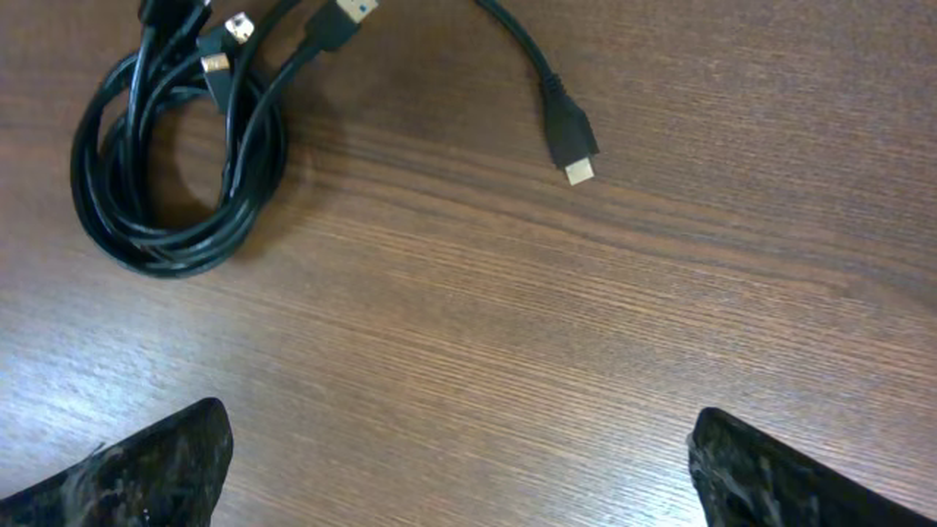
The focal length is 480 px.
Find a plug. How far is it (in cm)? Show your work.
Location: (571, 136)
Endpoints: (550, 77), (584, 181)
Size in the image = √((584 − 550)² + (181 − 77)²) = 109 px
True size ≈ 5.2 cm
Distance from the camera = focal length × true size / size in the image = 480 × 5.2 / 109 = 22.9 cm
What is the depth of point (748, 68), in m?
0.222
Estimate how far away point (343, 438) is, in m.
0.249
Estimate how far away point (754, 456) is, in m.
0.076
